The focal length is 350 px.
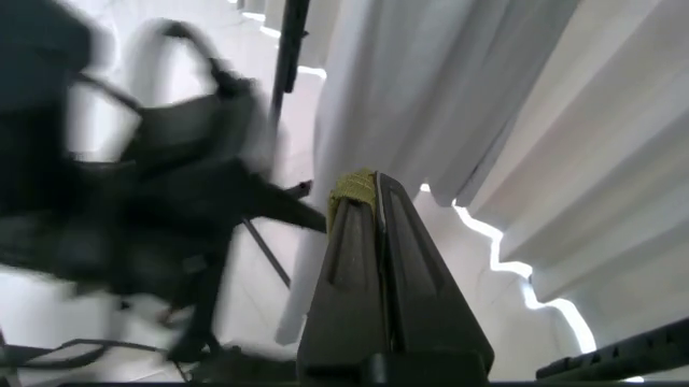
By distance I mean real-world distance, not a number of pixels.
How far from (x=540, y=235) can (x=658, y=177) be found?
12.37 inches

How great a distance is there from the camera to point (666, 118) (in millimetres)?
756

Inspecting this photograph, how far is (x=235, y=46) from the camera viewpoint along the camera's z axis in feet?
5.296

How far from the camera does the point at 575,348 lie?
1065 mm

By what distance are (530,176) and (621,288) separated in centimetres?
38.6

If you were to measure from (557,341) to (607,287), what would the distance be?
0.750 feet

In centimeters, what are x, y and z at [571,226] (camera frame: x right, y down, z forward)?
(63.6, 9.3, 97.1)

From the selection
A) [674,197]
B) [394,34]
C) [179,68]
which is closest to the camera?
[394,34]

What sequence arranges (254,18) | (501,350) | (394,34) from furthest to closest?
(254,18), (501,350), (394,34)

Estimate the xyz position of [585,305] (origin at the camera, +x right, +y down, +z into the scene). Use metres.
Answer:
(0.733, 0.343, 1.052)

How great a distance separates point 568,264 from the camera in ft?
3.312

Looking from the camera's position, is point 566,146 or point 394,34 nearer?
point 394,34

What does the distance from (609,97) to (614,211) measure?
0.942ft

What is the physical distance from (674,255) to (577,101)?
436mm

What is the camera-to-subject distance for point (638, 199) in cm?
84.2

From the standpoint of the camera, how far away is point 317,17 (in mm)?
1480

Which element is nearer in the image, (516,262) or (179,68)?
(516,262)

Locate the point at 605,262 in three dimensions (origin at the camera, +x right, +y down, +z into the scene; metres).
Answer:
(0.699, 0.187, 0.926)

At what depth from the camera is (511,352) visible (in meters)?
1.009

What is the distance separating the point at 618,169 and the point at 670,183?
0.099 metres

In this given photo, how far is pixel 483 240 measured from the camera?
122.1cm

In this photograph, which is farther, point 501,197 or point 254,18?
point 254,18

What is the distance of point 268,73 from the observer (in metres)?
1.544
